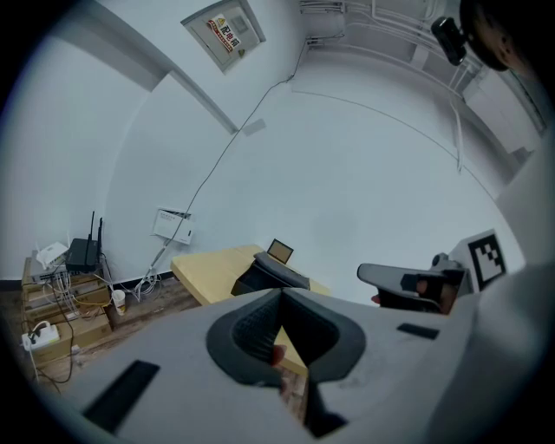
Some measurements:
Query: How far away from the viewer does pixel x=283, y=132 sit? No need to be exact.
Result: Relative to the camera, pixel x=283, y=132 sits at a depth of 92 cm.
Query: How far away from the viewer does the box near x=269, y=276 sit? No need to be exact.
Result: Relative to the camera, the box near x=269, y=276 sits at a depth of 46 cm.
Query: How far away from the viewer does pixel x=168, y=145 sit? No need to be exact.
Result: Relative to the camera, pixel x=168, y=145 sits at a depth of 58 cm.
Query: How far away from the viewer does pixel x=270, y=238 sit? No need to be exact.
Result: Relative to the camera, pixel x=270, y=238 sits at a depth of 88 cm.
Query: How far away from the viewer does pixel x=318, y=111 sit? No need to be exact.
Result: Relative to the camera, pixel x=318, y=111 sits at a depth of 85 cm.
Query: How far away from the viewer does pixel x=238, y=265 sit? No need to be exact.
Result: Relative to the camera, pixel x=238, y=265 sits at a depth of 53 cm.
